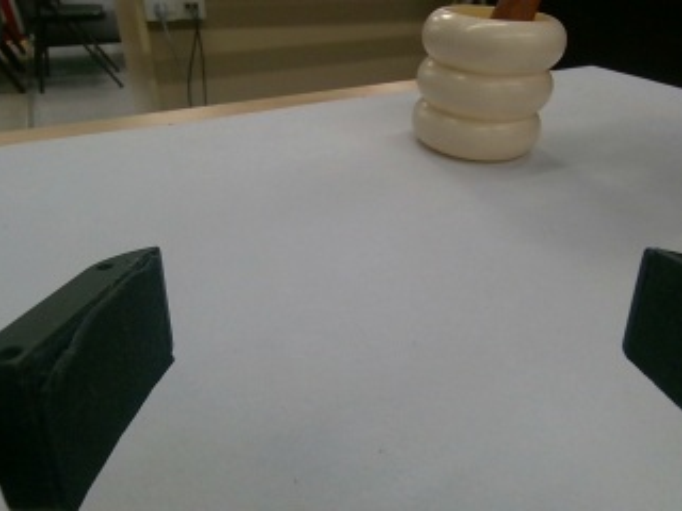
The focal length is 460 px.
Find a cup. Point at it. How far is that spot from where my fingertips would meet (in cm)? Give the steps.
Where the fingertips would meet: pixel (388, 264), depth: about 11.2 cm
Cup: pixel (484, 75), depth: about 32.4 cm
Ahead = object depth - fingertip depth = 32.4 - 11.2 = 21.2 cm
Right of the fingertips: about 8.7 cm
Down from the fingertips: about -12.9 cm
Straight-line distance = sqrt(ahead^2 + right^2 + down^2) = sqrt(21.2^2 + 8.7^2 + (-12.9)^2) = 26.3 cm
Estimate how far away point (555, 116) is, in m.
0.468
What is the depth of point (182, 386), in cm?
17.5
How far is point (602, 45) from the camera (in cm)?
101.5
